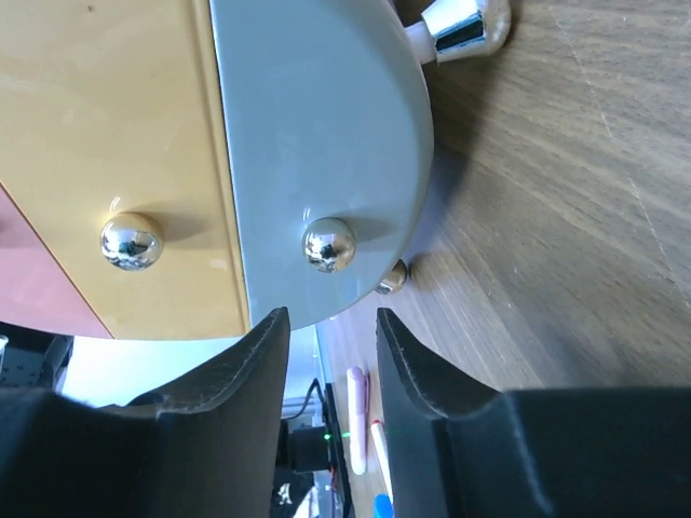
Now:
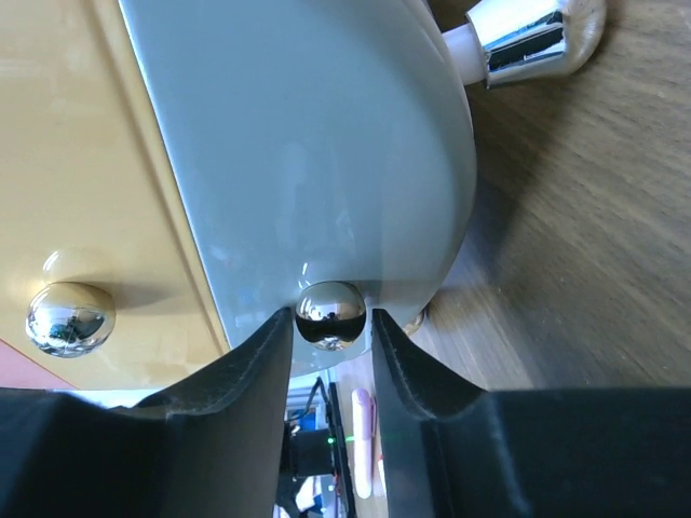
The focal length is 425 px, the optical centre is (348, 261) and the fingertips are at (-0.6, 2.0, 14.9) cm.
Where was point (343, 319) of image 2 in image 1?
[338, 250]
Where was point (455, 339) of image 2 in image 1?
[437, 297]
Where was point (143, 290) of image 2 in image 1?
[186, 222]
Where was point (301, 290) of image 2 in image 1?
[307, 229]
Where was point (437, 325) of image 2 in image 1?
[419, 284]
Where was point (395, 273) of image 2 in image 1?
[378, 213]
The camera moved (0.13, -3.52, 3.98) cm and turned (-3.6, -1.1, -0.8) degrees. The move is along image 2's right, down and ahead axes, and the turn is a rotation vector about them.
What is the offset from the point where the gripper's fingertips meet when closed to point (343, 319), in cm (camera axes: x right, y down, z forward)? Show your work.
Same point in image 1: (338, 250)
Lens distortion: small
Corrected for the turn = (338, 250) rotated by (3.6, 1.1, 0.8) degrees = (346, 223)
Shift in y = 223 - 319 = -96 px
Pixels from centre = 223 - 261 = -38 px
Depth = (focal length * move down - pixels from centre * move ahead) / shift = (425 * (-3.52) - (-38) * 3.98) / (-96) = (-1496 - (-151.24)) / (-96) = -1344.76 / (-96) = 14.0 cm
Right of the camera = (x - centre x) * depth / focal length = (343 - 348) * 14.0 / 425 = -0.2 cm
Down from the camera = (y - centre y) * depth / focal length = (319 - 261) * 14.0 / 425 = 1.9 cm
From the fingertips = (right, down, depth) - fingertips = (-0.2, 1.9, 14.0) - (-0.6, 2.0, 14.9) = (0.4, -0.1, -0.9) cm
Between the fingers? yes
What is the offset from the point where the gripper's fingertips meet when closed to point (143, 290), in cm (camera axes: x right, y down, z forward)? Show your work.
Same point in image 1: (186, 222)
Lens distortion: small
Corrected for the turn = (186, 222) rotated by (3.6, 1.1, 0.8) degrees = (195, 193)
Shift in y = 193 - 290 = -97 px
Pixels from centre = 193 - 261 = -68 px
Depth = (focal length * move down - pixels from centre * move ahead) / shift = (425 * (-3.52) - (-68) * 3.98) / (-97) = (-1496 - (-270.64)) / (-97) = -1225.36 / (-97) = 12.6 cm
Right of the camera = (x - centre x) * depth / focal length = (143 - 348) * 12.6 / 425 = -6.1 cm
Down from the camera = (y - centre y) * depth / focal length = (290 - 261) * 12.6 / 425 = 0.9 cm
From the fingertips = (right, down, depth) - fingertips = (-6.1, 0.9, 12.6) - (-0.6, 2.0, 14.9) = (-5.5, -1.1, -2.3) cm
Between the fingers? no
